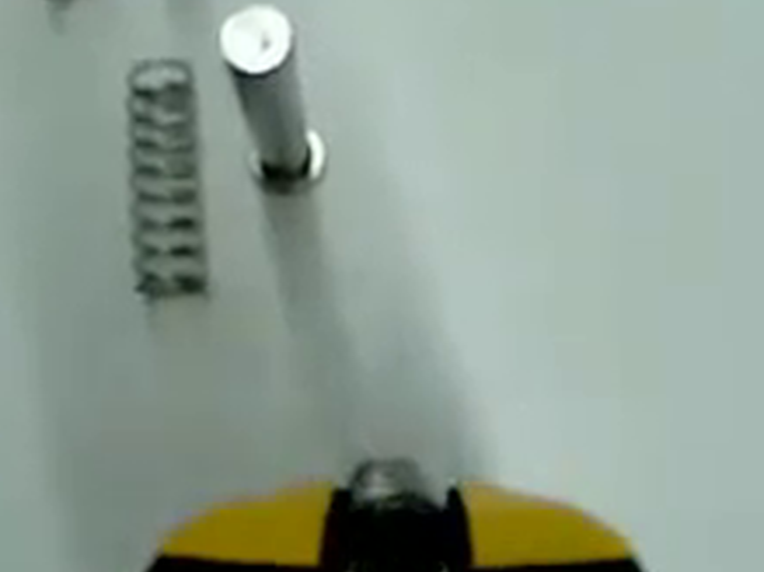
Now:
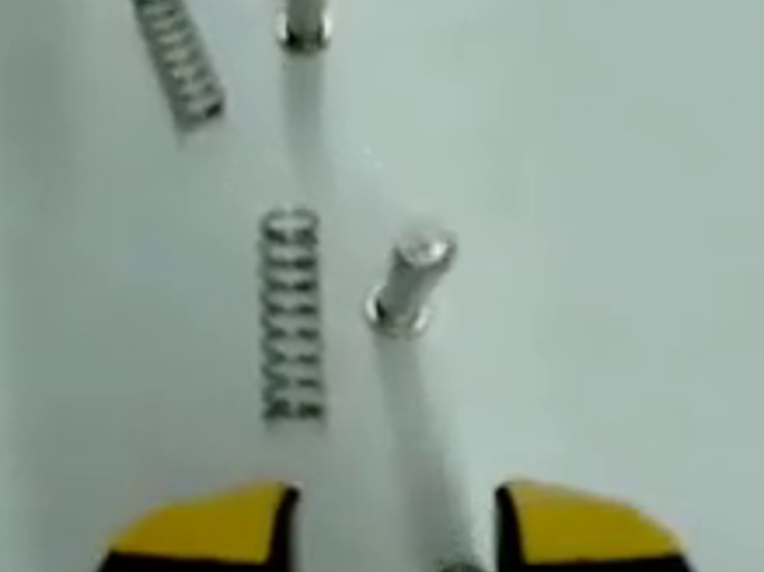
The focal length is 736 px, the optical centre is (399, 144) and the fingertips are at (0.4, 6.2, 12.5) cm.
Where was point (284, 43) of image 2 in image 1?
out of view
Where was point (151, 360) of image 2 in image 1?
[27, 247]
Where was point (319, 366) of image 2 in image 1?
[198, 231]
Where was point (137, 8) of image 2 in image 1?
out of view
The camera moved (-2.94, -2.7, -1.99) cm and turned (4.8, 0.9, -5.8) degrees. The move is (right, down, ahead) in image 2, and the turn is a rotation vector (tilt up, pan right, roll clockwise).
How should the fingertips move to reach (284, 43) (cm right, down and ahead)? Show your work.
Match in image 1: out of view, so can't triangulate
Estimated depth ≈ 21.7 cm
Right of the camera = (x − centre x) × depth / focal length = (284 − 399) × 21.7 / 736 = -3.4 cm
Down from the camera = (y − centre y) × depth / focal length = (43 − 144) × 21.7 / 736 = -3.0 cm
Offset = (right, down, depth) − fingertips = (-3.4, -3.0, 21.7) − (0.4, 6.2, 12.5) = (-3.8, -9.2, 9.2) cm
Is that point where the fingertips would close? no
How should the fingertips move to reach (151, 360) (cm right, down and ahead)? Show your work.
Match in image 1: (27, 247)
Lens distortion: too large to triangulate
Estimated depth ≈ 17.4 cm
Right of the camera ≈ -6.3 cm
Down from the camera ≈ 5.5 cm
Offset = (right, down, depth) − fingertips = (-6.3, 5.5, 17.4) − (0.4, 6.2, 12.5) = (-6.7, -0.7, 4.9) cm
Is that point where the fingertips would close? no
